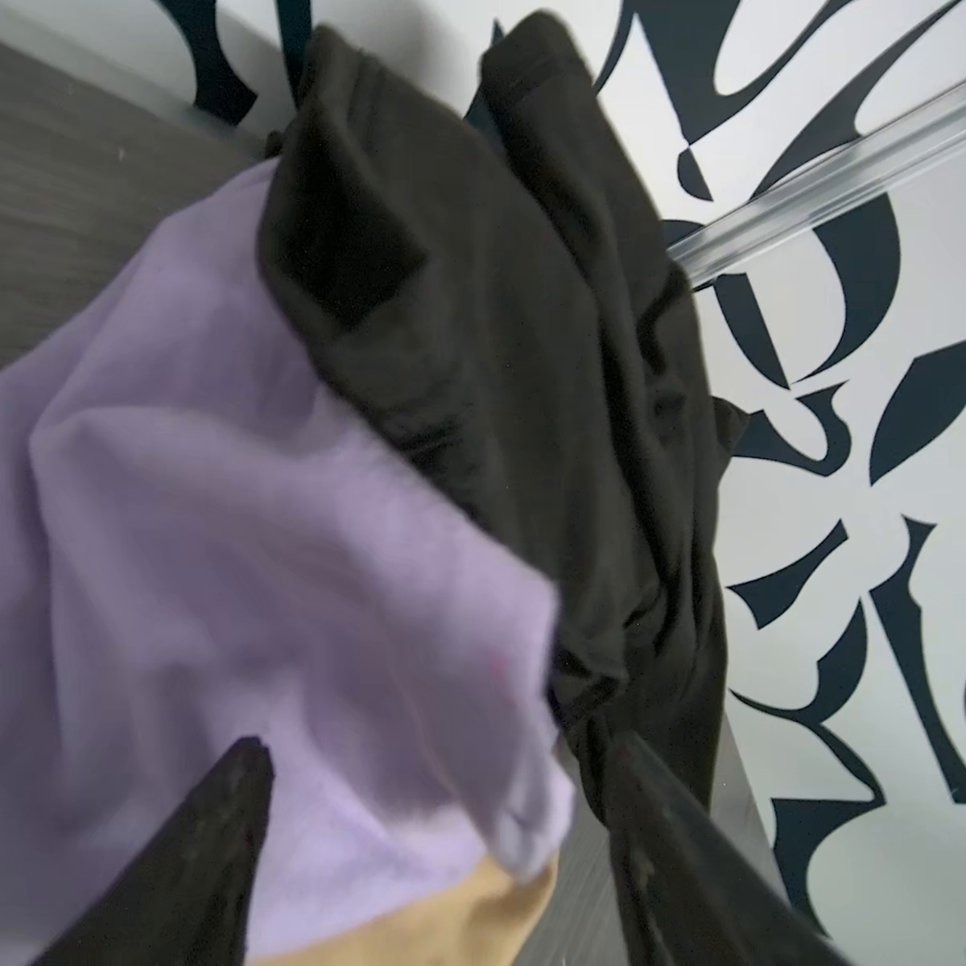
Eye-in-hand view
**Relative to where the hand is now, is the lilac cloth @ (167, 568) left or right?**
Left

**Does the tan cloth @ (472, 923) sit on the left-hand side of the gripper in this picture? (yes/no)**
No

**Shift the hand to face the fabric @ (575, 397): how much over and up or down? Round it.**
Right by 0.04 metres, up by 0.04 metres

**Vertical offset of the tan cloth @ (472, 923) w.r.t. gripper axis, end-effector frame. Round it.**
Down by 0.10 metres

**how far till the fingertips are even with the fabric @ (575, 397)
Round it.**
0.07 metres

**Approach-axis distance from fingertips to the tan cloth @ (472, 923), please. Round it.**
0.02 metres

